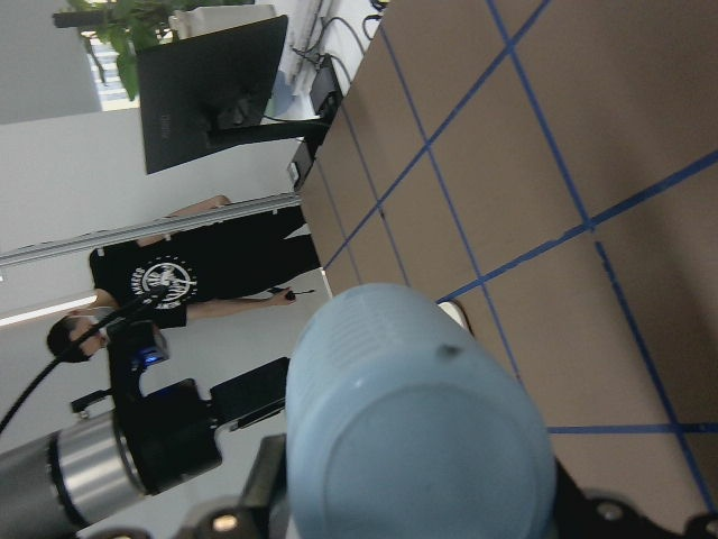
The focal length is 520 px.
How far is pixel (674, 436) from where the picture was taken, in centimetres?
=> 55.8 cm, roughly.
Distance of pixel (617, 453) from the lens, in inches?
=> Somewhere near 25.2 in.
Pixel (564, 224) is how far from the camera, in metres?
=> Its depth is about 0.625 m.
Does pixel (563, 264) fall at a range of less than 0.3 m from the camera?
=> no
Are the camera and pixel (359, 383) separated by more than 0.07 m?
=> yes
